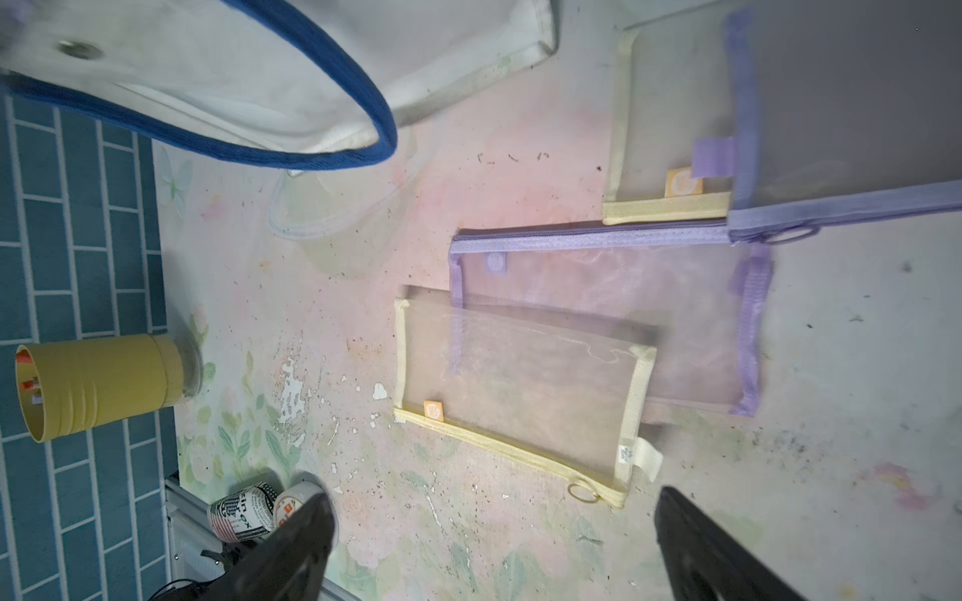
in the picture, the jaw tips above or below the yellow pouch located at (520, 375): Below
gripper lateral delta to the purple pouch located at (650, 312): Right by 11.5 centimeters
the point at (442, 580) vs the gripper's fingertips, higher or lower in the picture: Lower
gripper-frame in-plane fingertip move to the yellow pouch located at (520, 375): Right by 2.8 centimeters, down by 8.5 centimeters
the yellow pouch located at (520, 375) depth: 28.6 centimeters
